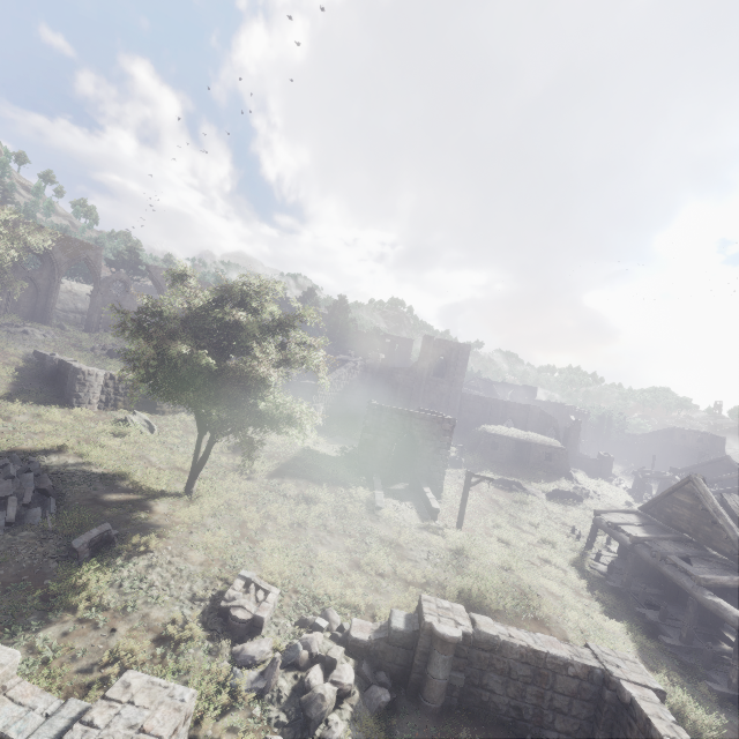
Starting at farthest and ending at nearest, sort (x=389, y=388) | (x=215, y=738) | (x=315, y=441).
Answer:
(x=389, y=388) → (x=315, y=441) → (x=215, y=738)

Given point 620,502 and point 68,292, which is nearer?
point 620,502

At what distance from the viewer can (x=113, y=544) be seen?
37.7ft

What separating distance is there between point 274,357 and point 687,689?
18.4m

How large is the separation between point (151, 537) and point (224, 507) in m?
4.07

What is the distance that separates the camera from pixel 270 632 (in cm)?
1010

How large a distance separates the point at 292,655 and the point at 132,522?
296 inches

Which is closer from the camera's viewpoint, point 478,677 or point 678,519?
point 478,677

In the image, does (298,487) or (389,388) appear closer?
(298,487)

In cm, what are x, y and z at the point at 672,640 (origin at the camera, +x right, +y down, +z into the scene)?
(1230, 1099, 1500)

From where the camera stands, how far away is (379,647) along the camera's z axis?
32.4 feet

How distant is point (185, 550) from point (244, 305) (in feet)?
29.6

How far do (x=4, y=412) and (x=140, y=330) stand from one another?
36.7ft

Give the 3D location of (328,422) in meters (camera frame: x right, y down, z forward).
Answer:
(-4.34, 5.56, 39.09)

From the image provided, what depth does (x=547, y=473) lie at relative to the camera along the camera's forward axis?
3622 centimetres

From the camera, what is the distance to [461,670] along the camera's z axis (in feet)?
31.1

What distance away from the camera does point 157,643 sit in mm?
8852

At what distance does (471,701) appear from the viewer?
9.64 metres

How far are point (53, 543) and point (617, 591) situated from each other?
970 inches

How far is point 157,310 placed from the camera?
1441 cm

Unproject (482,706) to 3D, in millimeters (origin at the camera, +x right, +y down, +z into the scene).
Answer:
(2928, 8754, 9609)

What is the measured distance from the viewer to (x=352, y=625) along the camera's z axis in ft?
34.0

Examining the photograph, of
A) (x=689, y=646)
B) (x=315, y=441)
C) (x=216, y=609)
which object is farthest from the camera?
(x=315, y=441)
